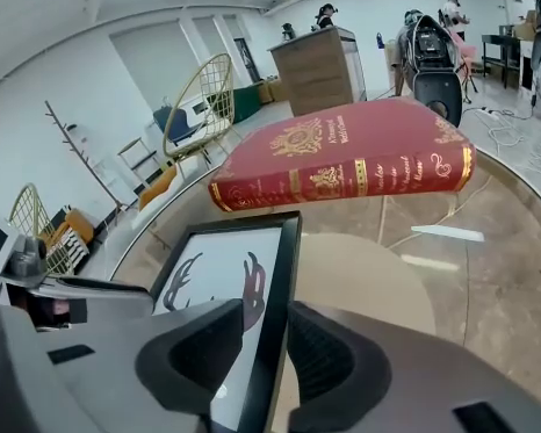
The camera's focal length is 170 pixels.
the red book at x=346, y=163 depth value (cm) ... 14.6
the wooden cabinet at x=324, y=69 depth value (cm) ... 88.2
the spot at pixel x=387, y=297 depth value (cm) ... 30.6
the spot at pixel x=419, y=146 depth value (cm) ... 11.9
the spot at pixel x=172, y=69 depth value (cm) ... 244.8
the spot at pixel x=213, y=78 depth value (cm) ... 309.9
